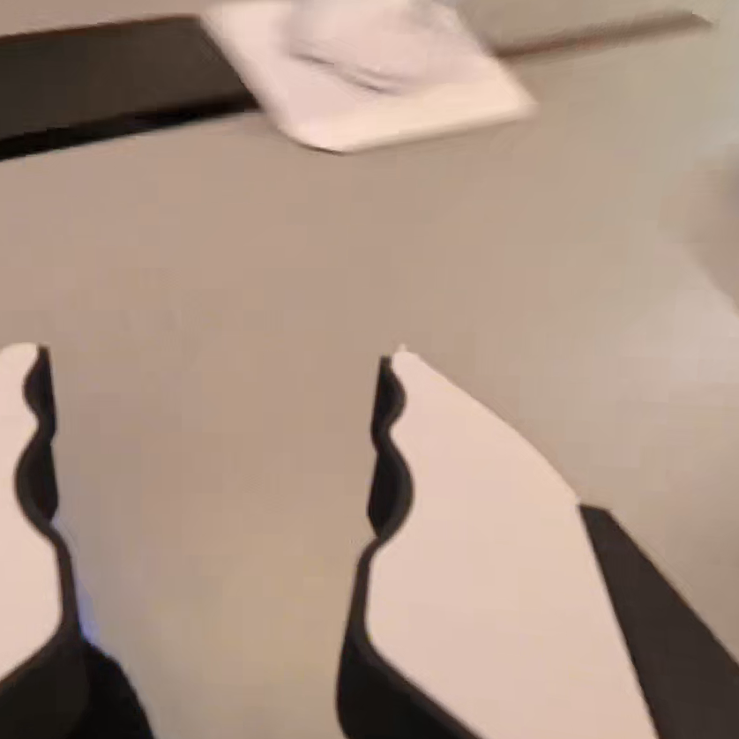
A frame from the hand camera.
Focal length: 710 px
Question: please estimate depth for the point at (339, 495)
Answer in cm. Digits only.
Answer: 37.5

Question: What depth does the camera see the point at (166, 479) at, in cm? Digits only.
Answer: 34.0

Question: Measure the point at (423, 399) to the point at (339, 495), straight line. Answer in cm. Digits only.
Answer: 26.9

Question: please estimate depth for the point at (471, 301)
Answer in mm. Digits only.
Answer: 490

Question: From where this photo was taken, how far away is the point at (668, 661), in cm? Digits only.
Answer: 7.8

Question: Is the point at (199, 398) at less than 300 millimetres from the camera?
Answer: nope

